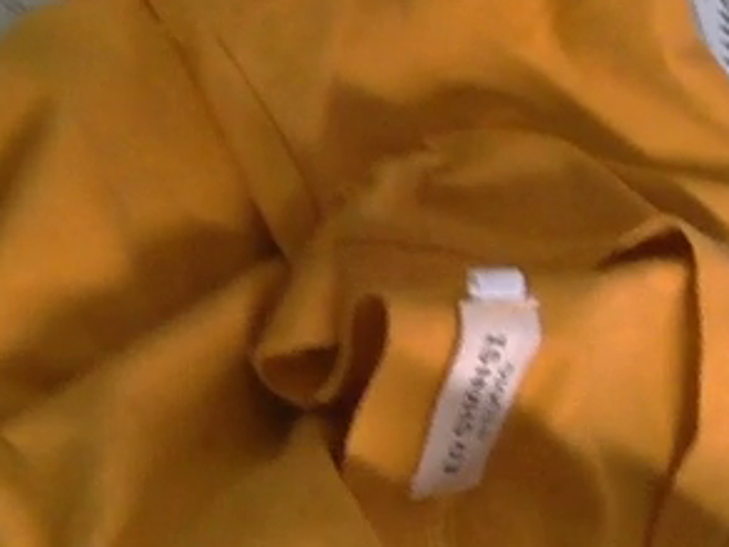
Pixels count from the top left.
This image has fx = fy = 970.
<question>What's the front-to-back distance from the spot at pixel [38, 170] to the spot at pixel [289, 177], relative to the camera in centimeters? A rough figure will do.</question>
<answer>~3 centimeters</answer>
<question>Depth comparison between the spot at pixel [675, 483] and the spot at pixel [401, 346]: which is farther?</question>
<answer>the spot at pixel [675, 483]</answer>
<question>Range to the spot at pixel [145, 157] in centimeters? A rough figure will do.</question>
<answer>~18 centimeters</answer>
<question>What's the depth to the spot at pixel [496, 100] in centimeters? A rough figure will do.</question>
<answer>~23 centimeters</answer>
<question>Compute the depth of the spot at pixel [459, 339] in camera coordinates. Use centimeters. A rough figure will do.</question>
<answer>~17 centimeters</answer>
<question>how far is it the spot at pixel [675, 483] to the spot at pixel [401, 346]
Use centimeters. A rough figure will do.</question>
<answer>~7 centimeters</answer>
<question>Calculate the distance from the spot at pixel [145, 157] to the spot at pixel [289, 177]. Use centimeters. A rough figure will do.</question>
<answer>~3 centimeters</answer>
